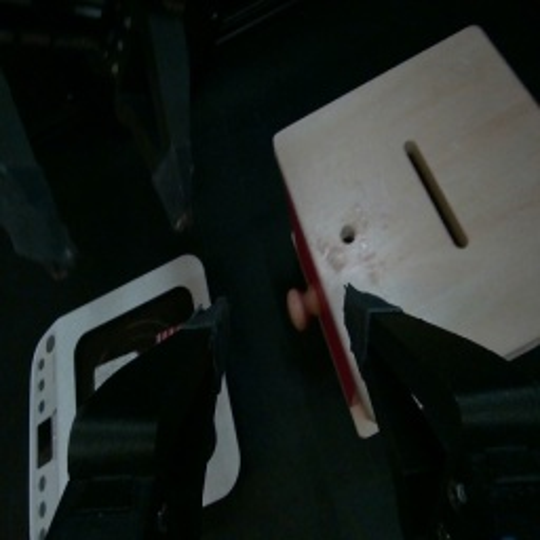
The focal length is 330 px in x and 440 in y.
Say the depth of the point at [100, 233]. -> Estimated at 0.355 m.
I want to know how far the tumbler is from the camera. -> There isn't a tumbler in this view.
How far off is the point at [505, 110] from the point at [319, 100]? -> Approximately 0.196 m.
